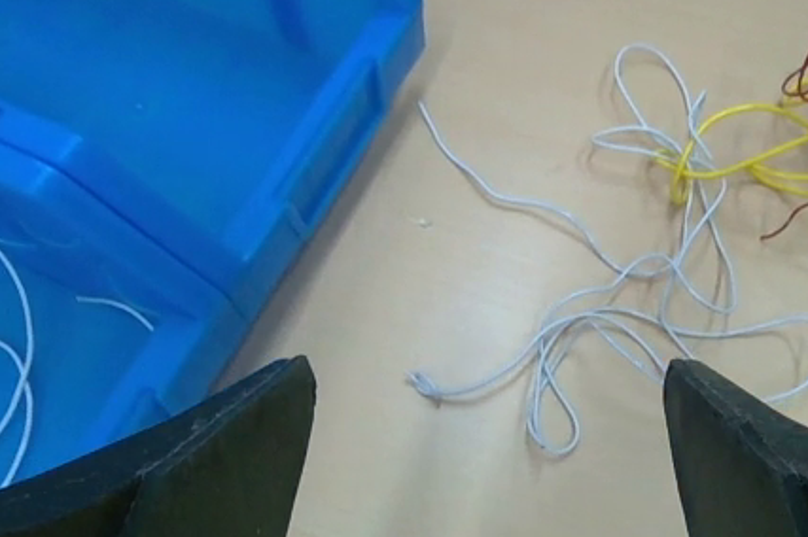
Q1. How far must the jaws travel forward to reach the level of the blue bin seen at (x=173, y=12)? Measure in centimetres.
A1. 26.0 cm

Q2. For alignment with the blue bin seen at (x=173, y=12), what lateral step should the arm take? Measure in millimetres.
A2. 165 mm to the left

